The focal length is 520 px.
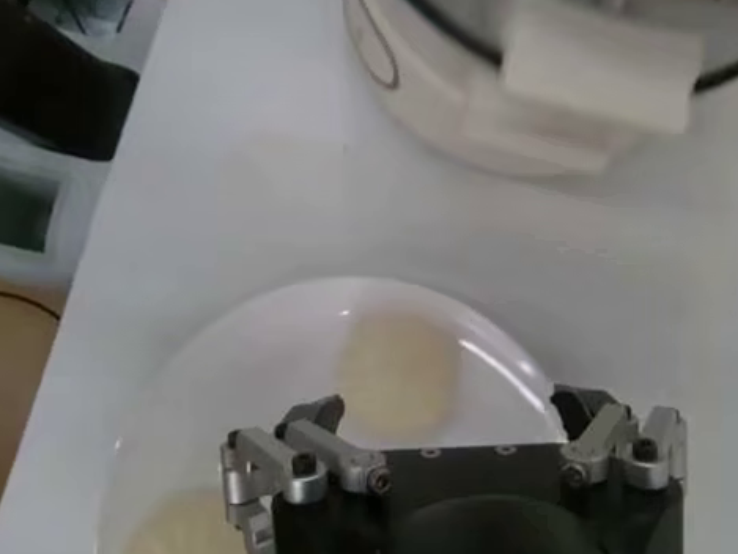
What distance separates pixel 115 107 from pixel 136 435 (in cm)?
69.2

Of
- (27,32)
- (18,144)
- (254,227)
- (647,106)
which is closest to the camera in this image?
(647,106)

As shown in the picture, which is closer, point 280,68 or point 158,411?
point 158,411

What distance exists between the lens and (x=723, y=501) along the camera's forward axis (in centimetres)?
38.2

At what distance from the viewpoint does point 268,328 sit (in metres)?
0.369

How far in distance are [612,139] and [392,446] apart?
247mm

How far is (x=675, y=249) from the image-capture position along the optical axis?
41.4cm

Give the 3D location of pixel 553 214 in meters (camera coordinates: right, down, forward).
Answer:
(0.150, -0.051, 0.410)

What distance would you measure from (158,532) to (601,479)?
0.311 metres

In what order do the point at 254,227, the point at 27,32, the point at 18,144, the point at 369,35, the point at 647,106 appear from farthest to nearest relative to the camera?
the point at 18,144
the point at 27,32
the point at 254,227
the point at 369,35
the point at 647,106

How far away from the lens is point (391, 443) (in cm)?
36.9

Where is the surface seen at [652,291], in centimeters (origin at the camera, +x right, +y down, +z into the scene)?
(23.4, 1.2, 40.6)

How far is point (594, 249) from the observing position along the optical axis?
0.408m

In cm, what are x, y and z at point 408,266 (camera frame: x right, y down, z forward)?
(3.1, -0.8, 39.5)

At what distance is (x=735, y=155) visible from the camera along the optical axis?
0.433 meters

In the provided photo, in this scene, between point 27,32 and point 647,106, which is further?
point 27,32

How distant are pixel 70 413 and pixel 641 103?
387 millimetres

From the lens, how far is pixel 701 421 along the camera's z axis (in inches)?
15.47

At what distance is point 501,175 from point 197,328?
0.846ft

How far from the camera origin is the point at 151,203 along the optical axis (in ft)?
1.282

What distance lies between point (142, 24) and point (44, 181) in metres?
0.321

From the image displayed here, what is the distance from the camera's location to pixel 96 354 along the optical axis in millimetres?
370

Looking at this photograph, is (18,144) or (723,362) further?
(18,144)
